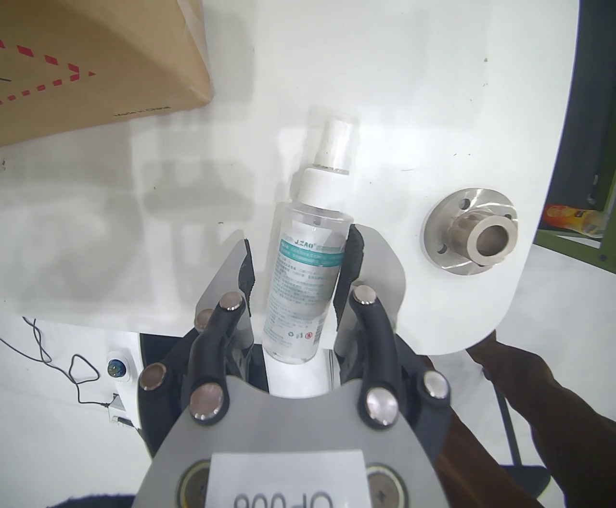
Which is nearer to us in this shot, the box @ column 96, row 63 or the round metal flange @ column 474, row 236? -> box
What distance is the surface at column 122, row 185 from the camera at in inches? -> 6.0
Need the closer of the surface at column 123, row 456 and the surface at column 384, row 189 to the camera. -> surface at column 384, row 189
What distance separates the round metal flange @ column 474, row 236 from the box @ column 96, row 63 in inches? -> 7.2
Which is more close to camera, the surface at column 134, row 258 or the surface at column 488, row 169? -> surface at column 488, row 169
